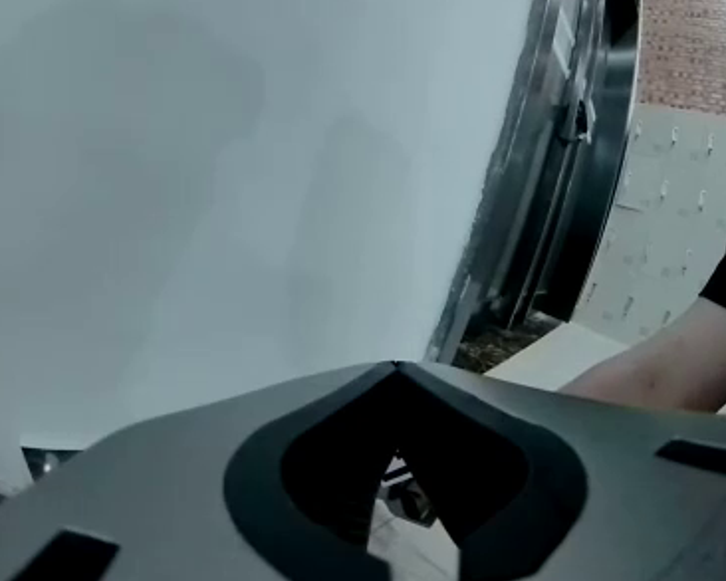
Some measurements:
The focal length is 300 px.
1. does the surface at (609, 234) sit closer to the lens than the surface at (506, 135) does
nope
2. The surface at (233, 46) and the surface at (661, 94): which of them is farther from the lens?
the surface at (661, 94)
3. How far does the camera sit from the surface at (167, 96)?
17.7 cm
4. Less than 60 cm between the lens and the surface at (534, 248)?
nope
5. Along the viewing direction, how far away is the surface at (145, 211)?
21.1 cm
